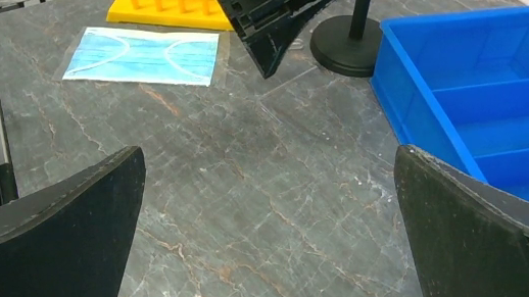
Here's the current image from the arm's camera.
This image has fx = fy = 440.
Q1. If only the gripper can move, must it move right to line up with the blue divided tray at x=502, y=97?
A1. Yes

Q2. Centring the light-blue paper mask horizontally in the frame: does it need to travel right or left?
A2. Right

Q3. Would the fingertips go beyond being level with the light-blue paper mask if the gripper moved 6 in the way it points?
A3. No

